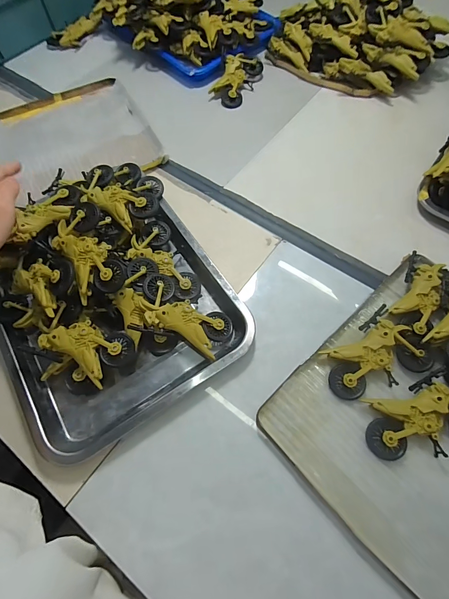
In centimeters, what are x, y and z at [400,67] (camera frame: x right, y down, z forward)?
(29.3, -38.7, 52.2)

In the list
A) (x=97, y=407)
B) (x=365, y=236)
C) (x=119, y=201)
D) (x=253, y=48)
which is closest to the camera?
(x=97, y=407)

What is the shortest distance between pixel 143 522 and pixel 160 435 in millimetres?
78

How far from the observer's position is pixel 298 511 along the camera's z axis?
303 mm

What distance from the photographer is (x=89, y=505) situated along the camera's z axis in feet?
1.020

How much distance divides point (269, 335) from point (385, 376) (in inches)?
5.38

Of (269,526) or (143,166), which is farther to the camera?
(143,166)

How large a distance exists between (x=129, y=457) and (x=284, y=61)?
0.707m

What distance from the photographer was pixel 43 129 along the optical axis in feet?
1.755

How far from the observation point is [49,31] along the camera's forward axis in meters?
0.658

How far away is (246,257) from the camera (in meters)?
0.436

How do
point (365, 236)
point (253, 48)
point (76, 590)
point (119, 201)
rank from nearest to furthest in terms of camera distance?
point (76, 590)
point (119, 201)
point (365, 236)
point (253, 48)

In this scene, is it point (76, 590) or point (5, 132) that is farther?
point (5, 132)

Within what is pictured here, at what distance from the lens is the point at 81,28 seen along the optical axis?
2.114 feet

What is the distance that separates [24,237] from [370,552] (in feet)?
1.628

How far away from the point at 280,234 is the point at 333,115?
0.294 m

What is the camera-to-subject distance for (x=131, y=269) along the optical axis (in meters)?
0.385

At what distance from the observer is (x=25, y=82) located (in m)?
0.617

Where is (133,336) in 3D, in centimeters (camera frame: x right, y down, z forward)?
(-10.3, 4.2, 35.5)

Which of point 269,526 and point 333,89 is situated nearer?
point 269,526

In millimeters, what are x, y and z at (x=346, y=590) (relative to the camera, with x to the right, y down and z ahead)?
(110, 261, 281)

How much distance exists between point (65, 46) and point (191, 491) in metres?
0.835

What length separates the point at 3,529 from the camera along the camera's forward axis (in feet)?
0.833
